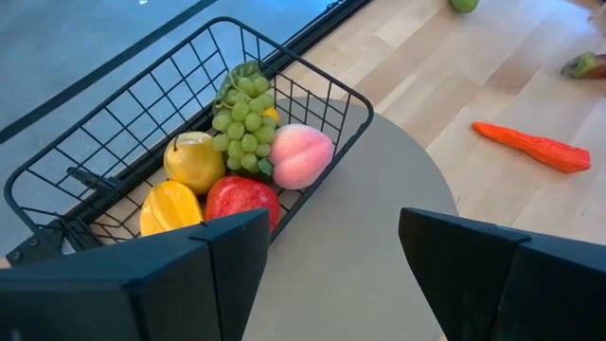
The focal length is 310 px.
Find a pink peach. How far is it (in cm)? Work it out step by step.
Location: (301, 146)
Endpoints: (295, 189), (306, 125)
Span in the image = sqrt((306 - 295)**2 + (189 - 125)**2) = 65 px
True span ~ 7.4 cm
Depth = focal length * true span / span in the image = 310 * 7.4 / 65 = 35.3 cm
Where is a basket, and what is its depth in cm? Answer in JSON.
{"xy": [72, 223], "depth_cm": 36.3}
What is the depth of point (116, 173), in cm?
40.7
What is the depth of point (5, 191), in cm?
28.7
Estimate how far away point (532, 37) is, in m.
0.509
